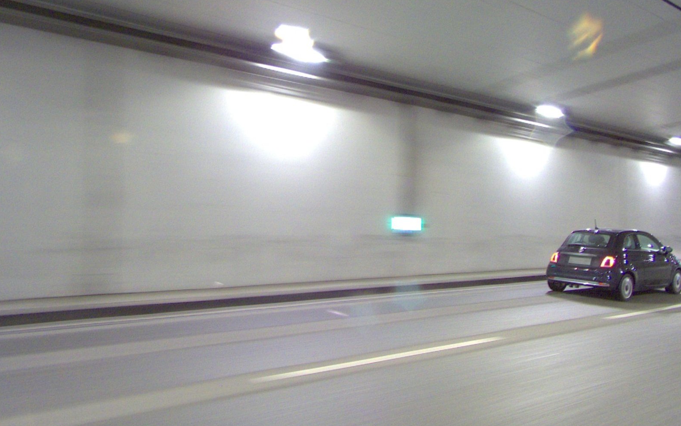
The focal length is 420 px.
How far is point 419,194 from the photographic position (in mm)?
11533

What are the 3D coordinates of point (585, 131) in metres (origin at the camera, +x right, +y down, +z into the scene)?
(8.56, -2.75, 15.14)

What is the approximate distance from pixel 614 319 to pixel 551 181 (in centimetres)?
904

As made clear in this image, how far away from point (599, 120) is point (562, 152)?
2.19 meters

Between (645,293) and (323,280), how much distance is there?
6.90 metres

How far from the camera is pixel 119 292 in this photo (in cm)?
705

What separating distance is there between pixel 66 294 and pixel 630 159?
19.7 m

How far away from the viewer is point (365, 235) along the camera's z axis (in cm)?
1058

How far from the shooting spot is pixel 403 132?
36.9 ft

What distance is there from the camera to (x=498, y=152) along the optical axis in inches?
523

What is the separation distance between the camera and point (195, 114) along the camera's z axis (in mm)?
8457

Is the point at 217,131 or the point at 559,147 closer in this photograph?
the point at 217,131

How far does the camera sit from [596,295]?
27.9ft

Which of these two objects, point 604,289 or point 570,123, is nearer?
point 604,289

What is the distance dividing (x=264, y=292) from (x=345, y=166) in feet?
12.6

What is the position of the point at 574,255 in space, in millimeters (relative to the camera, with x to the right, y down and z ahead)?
(4659, 807, 8547)

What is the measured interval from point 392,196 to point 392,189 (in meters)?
0.18

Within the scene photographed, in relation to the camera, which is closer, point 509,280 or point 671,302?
point 671,302

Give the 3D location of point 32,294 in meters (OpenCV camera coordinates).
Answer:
(-5.00, 1.27, 6.72)

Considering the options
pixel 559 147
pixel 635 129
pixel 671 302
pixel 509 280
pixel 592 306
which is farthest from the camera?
pixel 635 129

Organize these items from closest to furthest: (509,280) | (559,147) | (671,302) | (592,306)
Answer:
(592,306) < (671,302) < (509,280) < (559,147)

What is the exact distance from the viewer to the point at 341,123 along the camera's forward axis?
10213 millimetres

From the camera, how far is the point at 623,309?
7.48 m
